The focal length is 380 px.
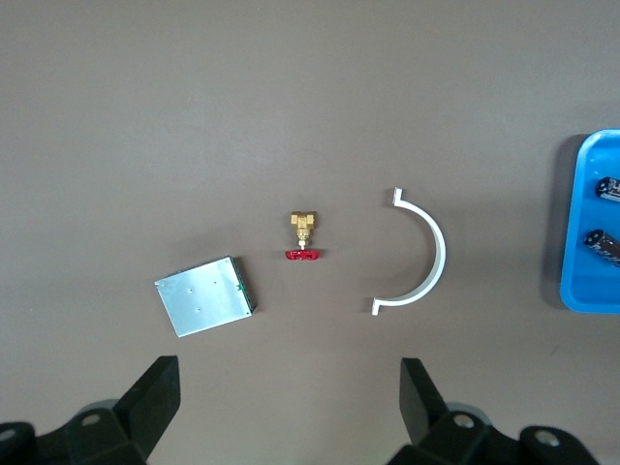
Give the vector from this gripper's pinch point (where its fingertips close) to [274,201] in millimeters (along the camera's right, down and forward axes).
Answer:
(-50, -118, 422)

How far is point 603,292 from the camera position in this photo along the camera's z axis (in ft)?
1.86

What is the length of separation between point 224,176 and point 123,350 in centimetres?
35.4

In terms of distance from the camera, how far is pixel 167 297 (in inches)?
23.22

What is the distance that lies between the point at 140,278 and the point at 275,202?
0.26 metres

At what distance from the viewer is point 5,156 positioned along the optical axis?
0.60 m

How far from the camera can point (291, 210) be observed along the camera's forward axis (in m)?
0.59

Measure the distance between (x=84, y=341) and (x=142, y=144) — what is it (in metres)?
0.36

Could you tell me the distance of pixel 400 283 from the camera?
59.5cm

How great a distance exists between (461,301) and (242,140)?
0.42 m

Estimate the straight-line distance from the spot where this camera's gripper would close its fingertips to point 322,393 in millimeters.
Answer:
517

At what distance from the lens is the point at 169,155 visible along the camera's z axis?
23.02 inches

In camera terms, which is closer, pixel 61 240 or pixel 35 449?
pixel 35 449

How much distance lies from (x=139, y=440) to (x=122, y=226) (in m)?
0.56

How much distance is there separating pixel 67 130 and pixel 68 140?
16 mm

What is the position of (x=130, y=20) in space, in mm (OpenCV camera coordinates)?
(-272, -321, 553)

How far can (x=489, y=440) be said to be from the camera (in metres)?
0.10

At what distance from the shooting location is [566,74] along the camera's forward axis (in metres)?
0.53

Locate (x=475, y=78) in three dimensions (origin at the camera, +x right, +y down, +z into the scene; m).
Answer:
(0.233, -0.226, 0.535)

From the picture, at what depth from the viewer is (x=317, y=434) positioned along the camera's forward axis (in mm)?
652

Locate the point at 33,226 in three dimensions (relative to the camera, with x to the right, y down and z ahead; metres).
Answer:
(-0.466, -0.017, 0.619)

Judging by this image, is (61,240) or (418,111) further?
(61,240)

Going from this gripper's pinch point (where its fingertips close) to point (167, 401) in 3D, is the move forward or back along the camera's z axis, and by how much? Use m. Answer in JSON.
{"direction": "back", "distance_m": 0.025}

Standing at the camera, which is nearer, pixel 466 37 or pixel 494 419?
pixel 466 37

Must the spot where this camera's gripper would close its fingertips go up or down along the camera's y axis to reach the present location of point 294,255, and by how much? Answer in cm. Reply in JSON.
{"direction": "up", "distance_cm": 3.5}

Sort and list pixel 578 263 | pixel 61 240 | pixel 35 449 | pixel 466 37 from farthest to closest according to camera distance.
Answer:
pixel 61 240, pixel 578 263, pixel 466 37, pixel 35 449

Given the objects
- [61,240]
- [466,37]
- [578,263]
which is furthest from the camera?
[61,240]
